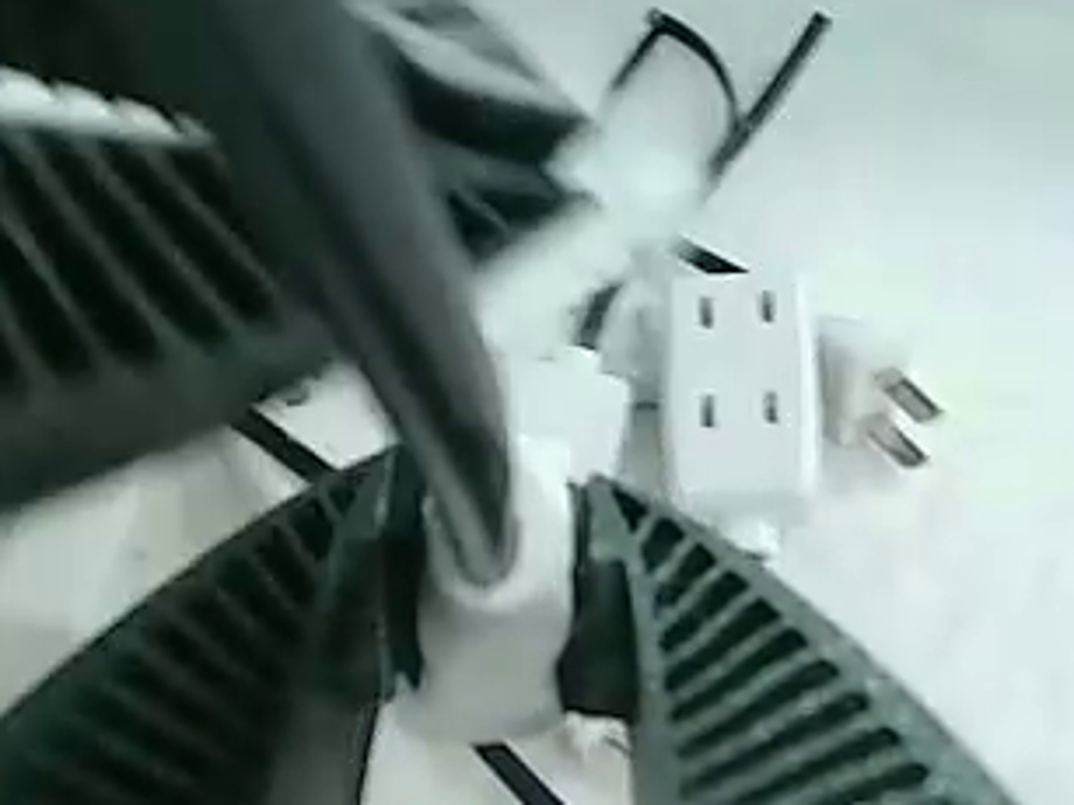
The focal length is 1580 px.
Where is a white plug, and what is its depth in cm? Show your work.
Pixel: (736, 330)
Edges: (662, 402), (816, 402)
Apparent span = 816 - 662 = 154 px
Real span: about 3.2 cm
Depth = focal length * real span / apparent span = 1580 * 3.2 / 154 = 32.8 cm
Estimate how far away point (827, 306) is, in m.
0.357
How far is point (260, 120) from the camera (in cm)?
5.9
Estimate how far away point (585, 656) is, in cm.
12.1
